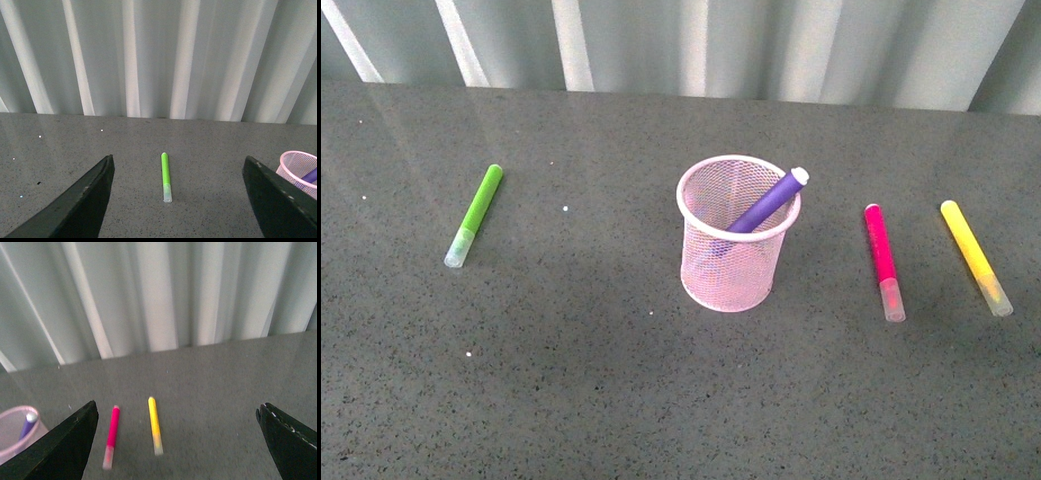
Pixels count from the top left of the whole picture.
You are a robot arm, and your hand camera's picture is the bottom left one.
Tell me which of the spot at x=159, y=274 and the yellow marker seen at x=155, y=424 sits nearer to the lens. The yellow marker seen at x=155, y=424 is nearer the lens.
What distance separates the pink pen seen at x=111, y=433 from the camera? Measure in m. The camera is 0.397 m from the pink pen seen at x=111, y=433.
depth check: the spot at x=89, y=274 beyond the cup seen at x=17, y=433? Yep
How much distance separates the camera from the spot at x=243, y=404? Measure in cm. Roughly 43.5 cm.
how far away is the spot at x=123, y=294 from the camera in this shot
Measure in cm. Depth: 54.1 cm.
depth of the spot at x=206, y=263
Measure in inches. It's 19.7 in away.
